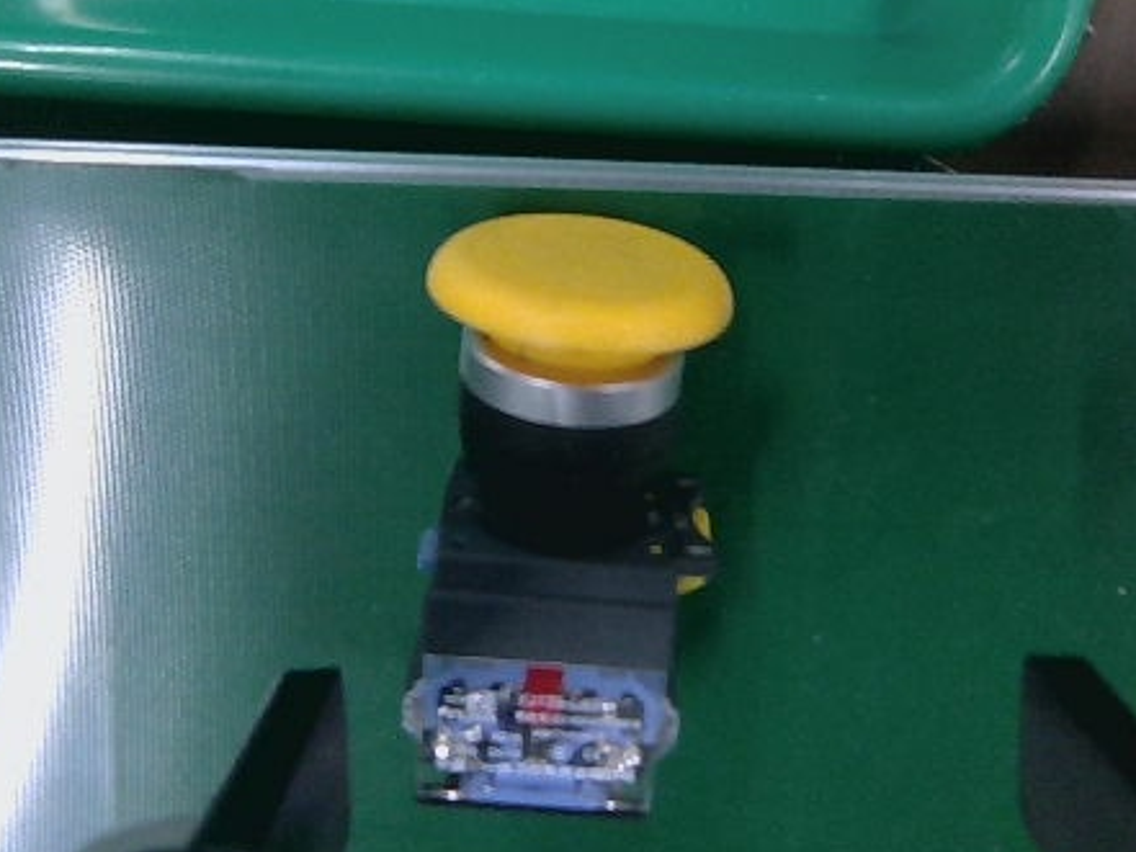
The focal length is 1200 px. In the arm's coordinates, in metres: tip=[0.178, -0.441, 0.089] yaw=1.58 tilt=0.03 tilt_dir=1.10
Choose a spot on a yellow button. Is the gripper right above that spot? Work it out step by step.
Yellow button: at (578, 297)
Going straight down, the gripper lands at: (675, 696)
Offset right in the image ≈ -0.012 m
Offset up in the image ≈ 0.055 m
Image right, in the arm's axes = (cos(yaw), sin(yaw)) = (cos(1.58), sin(1.58)) = (-0.009, 1.000)
Image up, in the arm's axes = (-sin(yaw), cos(yaw)) = (-1.000, -0.009)
Move = offset right × image right + offset up × image up = -0.012 × (-0.009, 1.000) + 0.055 × (-1.000, -0.009) = (-0.055, -0.012) m
Goal = tip + move = (0.178, -0.441) + (-0.055, -0.012) = (0.123, -0.453) m
Distance to move = √((-0.055)² + (-0.012)²) = 0.056 m
Lined up (within 0.02 m)? 0.056 ≥ 0.02, so no
